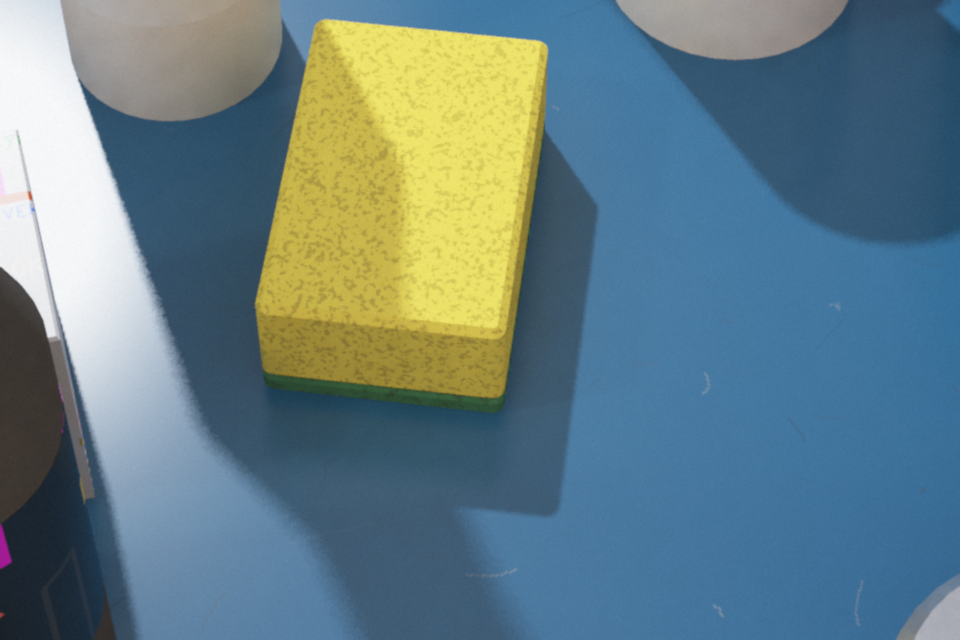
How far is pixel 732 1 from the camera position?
75.0 centimetres

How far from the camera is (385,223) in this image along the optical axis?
0.692 metres

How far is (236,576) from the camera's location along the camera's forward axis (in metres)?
0.676

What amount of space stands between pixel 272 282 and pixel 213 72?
0.088 meters

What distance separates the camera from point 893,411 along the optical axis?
27.72 inches

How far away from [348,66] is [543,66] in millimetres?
51

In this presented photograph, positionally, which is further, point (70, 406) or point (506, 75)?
point (506, 75)

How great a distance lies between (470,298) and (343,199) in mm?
44

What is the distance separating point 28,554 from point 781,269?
0.245 meters

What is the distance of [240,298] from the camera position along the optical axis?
72.3cm

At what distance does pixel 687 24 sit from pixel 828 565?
168 millimetres

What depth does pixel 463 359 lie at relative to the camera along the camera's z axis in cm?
68.3

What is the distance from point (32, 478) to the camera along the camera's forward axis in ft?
1.812

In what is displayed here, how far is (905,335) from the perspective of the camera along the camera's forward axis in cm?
71.7

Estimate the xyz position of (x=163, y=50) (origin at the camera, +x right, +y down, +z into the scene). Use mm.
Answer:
(-84, -72, 732)

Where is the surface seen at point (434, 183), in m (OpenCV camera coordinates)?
(-0.012, -0.035, 0.699)

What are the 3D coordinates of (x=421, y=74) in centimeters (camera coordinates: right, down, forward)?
(-1.5, -6.4, 71.9)

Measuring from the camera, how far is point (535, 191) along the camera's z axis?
2.429 feet

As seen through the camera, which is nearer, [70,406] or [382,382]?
[70,406]

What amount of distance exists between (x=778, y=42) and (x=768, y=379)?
0.358 feet
